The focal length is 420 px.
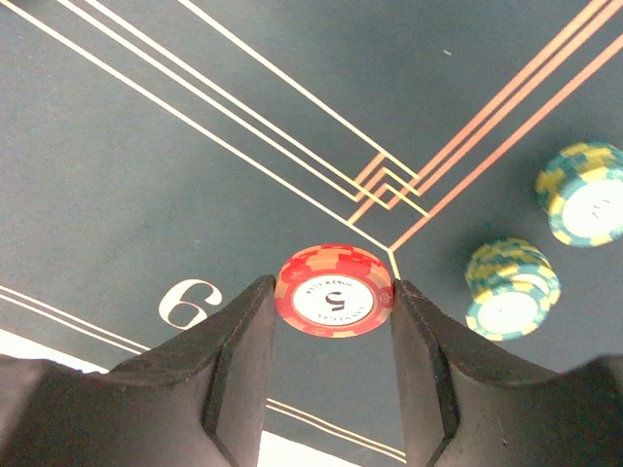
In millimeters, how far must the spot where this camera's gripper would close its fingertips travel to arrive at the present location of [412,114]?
79

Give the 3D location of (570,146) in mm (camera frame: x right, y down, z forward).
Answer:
(113, -38, 175)

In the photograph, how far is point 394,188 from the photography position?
0.194 m

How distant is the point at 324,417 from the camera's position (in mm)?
312

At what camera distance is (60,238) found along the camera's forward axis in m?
0.221

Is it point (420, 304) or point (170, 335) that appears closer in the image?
point (420, 304)

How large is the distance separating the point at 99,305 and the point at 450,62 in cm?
22.3

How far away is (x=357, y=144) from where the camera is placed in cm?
18.2

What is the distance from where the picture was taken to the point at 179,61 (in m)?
0.165

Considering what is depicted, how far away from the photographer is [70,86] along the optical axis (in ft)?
0.570

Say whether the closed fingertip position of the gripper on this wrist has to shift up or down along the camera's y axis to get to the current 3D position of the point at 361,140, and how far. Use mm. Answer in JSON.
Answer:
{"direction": "up", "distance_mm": 58}

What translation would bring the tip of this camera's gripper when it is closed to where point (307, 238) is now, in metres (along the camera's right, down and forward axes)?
(-0.010, -0.015, 0.065)

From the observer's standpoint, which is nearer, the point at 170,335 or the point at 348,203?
the point at 348,203

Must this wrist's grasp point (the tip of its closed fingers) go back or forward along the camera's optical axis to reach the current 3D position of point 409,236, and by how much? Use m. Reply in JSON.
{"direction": "forward", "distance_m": 0.060}

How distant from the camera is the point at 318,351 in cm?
26.6

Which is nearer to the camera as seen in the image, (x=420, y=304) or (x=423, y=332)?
(x=423, y=332)

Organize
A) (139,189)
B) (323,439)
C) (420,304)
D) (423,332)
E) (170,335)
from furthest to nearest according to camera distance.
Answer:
(323,439), (170,335), (139,189), (420,304), (423,332)

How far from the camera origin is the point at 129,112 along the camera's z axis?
17.9 cm

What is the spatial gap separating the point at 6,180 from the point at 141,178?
0.205 feet

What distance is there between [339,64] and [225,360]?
124mm

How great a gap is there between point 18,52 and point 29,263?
0.113 metres

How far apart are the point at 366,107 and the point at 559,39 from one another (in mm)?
77

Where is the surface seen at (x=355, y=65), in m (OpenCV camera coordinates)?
(0.017, -0.065, 0.162)

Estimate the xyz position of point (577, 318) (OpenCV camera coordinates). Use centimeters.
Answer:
(15.9, 5.1, 24.0)

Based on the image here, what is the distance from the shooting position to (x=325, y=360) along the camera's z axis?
271 millimetres

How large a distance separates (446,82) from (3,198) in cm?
20.8

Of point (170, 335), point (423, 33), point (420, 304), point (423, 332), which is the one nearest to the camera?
point (423, 332)
